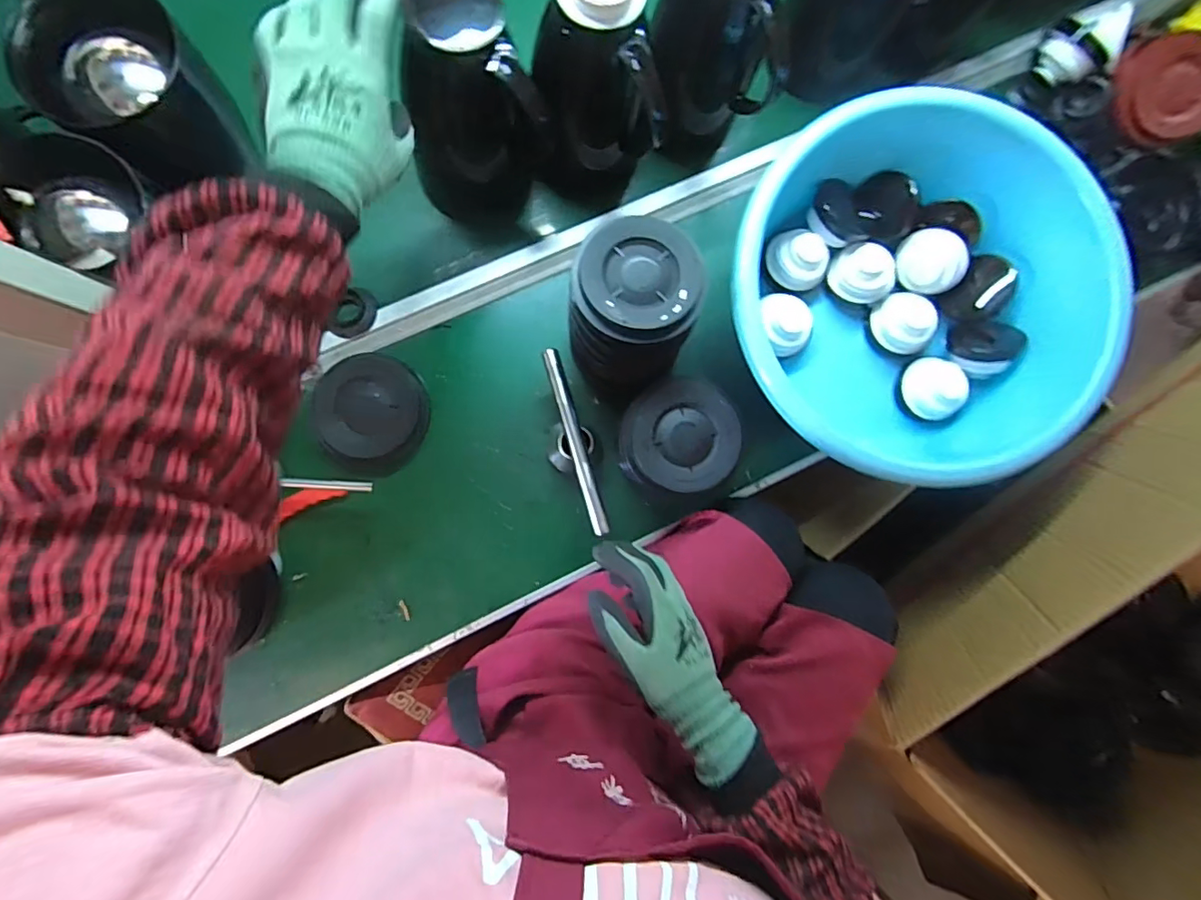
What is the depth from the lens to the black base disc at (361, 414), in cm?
60.0
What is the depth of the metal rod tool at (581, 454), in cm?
57.2
